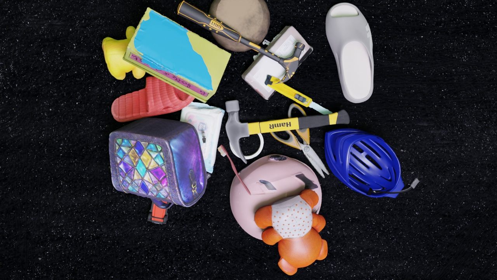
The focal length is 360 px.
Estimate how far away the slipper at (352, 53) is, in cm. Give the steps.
Edges: (339, 3), (366, 100)
Physical size across the view ≈ 26.2 cm
Apparent size = √((366 − 339)² + (100 − 3)²) = 101 px
Depth = focal length × physical size ÷ apparent size = 360 × 26.2 ÷ 101 = 93.4 cm
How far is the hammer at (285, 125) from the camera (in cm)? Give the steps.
Edges: (226, 112), (349, 123)
Physical size across the view ≈ 32.3 cm
Apparent size = √((349 − 226)² + (123 − 112)²) = 123 px
Depth = focal length × physical size ÷ apparent size = 360 × 32.3 ÷ 123 = 94.5 cm
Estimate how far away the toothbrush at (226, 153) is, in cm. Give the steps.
Edges: (218, 147), (250, 193)
Physical size across the view ≈ 14.5 cm
Apparent size = √((250 − 218)² + (193 − 147)²) = 56 px
Depth = focal length × physical size ÷ apparent size = 360 × 14.5 ÷ 56 = 93.2 cm
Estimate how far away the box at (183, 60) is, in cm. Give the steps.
Edges: (135, 32), (221, 79)
Physical size across the view ≈ 23.1 cm
Apparent size = √((221 − 135)² + (79 − 32)²) = 98 px
Depth = focal length × physical size ÷ apparent size = 360 × 23.1 ÷ 98 = 84.9 cm
